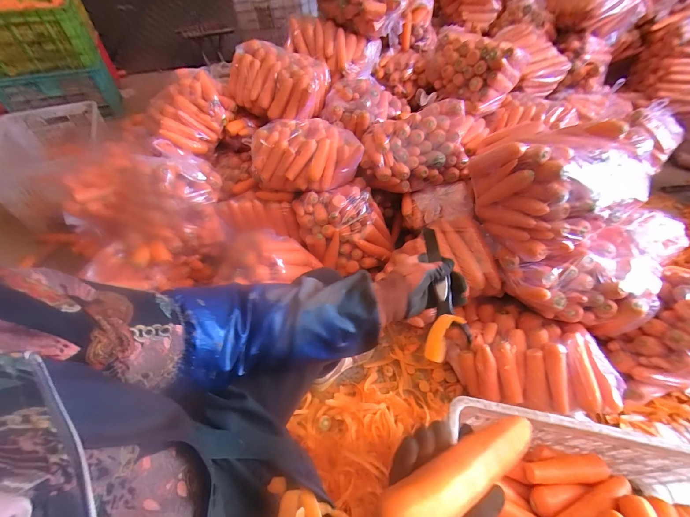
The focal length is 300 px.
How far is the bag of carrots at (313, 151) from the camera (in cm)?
102.1
